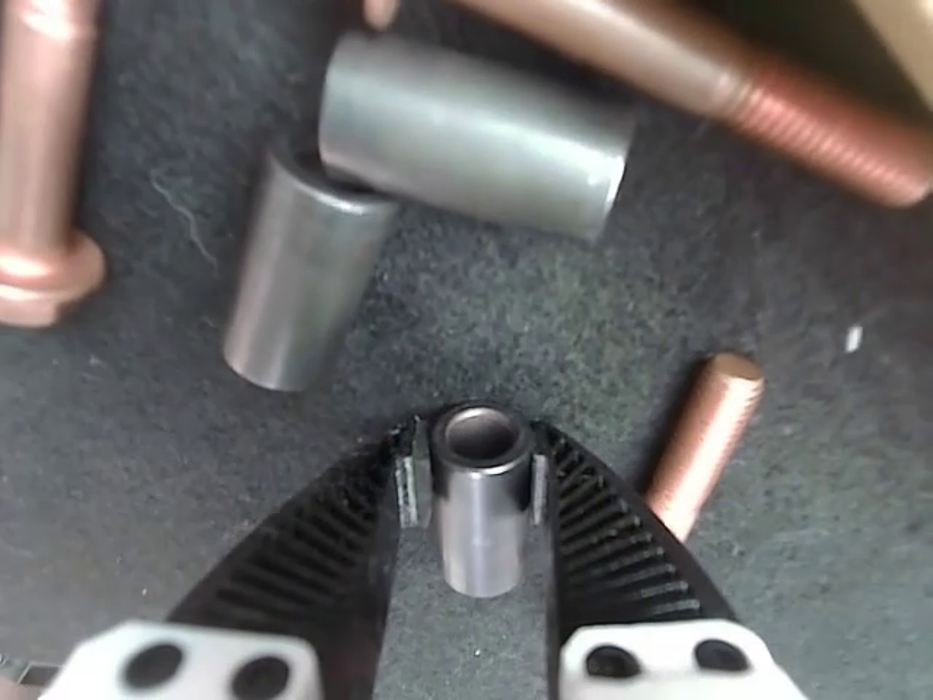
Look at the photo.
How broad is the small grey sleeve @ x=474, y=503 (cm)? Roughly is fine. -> around 2 cm
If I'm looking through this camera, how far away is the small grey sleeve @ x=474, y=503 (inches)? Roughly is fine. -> around 5 in
